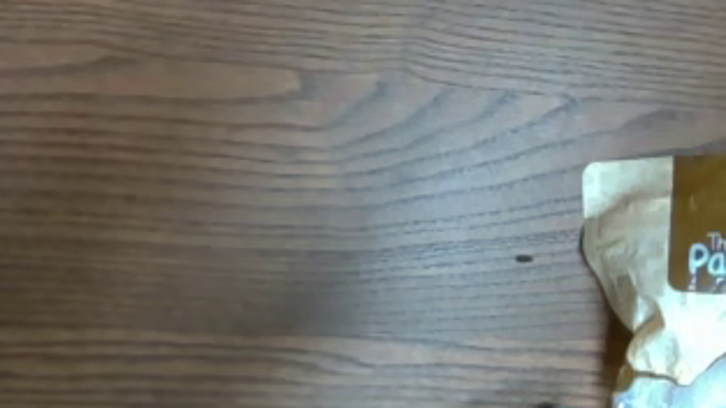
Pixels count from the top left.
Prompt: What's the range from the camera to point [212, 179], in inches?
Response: 14.0 inches.

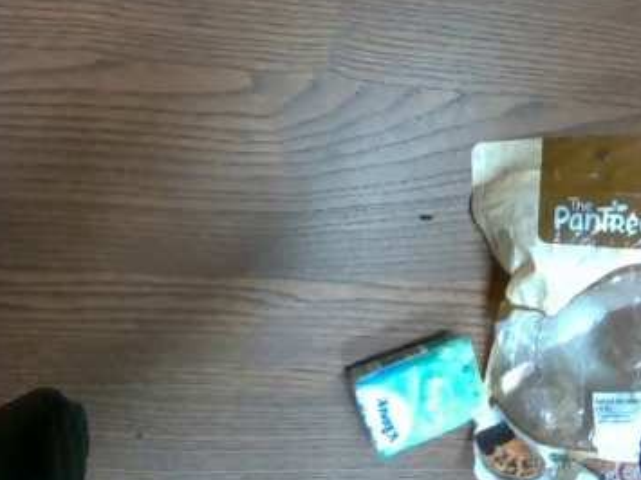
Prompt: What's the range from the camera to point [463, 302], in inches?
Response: 14.8 inches.

